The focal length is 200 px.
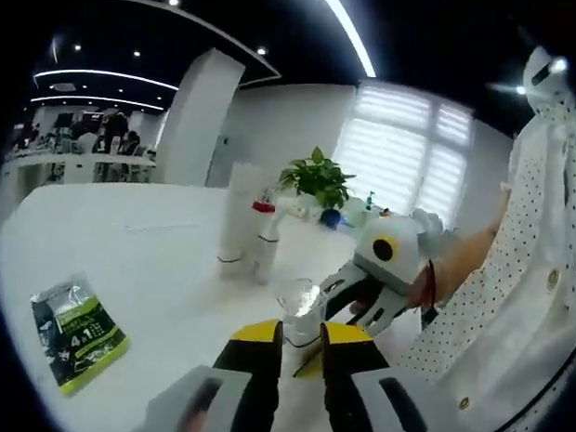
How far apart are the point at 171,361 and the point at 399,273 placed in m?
0.243

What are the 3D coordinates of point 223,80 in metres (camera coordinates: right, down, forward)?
(-0.974, -2.024, 2.294)

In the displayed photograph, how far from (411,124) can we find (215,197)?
238.7cm

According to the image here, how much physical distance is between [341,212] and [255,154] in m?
2.275

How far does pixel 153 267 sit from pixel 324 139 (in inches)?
101.44

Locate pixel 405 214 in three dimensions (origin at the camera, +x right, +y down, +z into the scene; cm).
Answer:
(135.9, -4.3, 199.3)

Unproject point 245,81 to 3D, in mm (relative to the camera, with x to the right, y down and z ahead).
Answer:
(-861, -2675, 3161)

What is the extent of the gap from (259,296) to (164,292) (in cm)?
14.9

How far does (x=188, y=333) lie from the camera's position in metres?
0.175

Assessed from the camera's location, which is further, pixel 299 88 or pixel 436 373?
pixel 299 88

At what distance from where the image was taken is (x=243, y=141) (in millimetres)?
3182

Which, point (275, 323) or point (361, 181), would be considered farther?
point (361, 181)

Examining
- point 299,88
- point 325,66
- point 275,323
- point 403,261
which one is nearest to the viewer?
point 275,323

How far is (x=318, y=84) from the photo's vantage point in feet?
8.285

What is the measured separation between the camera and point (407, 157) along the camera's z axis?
6.483 feet

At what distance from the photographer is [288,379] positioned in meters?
0.153

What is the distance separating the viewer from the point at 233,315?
0.233 metres

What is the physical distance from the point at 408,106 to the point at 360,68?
83.3 cm

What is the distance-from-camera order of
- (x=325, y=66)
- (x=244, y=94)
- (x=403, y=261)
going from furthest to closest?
(x=244, y=94)
(x=325, y=66)
(x=403, y=261)

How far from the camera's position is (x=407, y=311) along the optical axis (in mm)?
342

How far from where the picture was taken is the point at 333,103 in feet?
7.888

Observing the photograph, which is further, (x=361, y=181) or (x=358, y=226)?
(x=361, y=181)

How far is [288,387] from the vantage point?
0.142 meters
